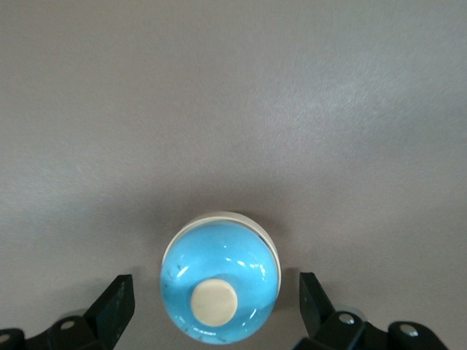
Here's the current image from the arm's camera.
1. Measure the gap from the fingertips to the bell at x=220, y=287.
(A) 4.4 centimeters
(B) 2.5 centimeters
(A)
